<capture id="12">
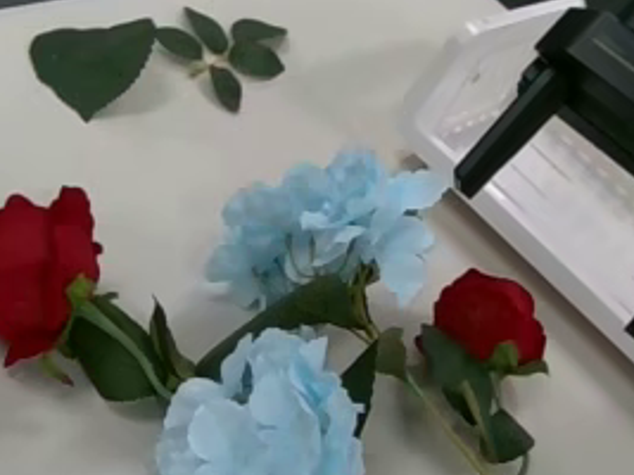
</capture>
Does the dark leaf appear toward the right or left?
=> left
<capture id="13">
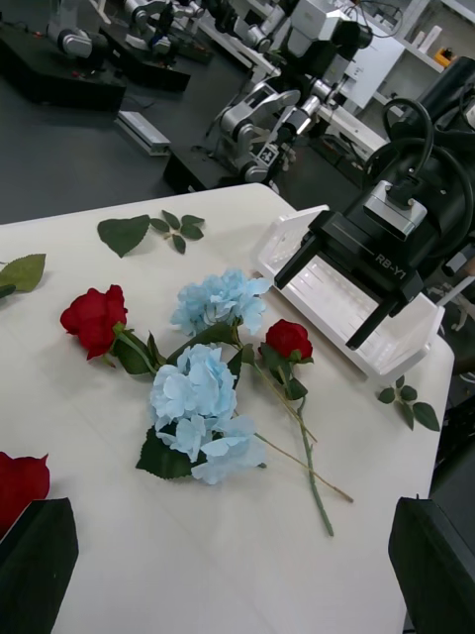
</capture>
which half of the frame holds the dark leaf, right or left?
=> left
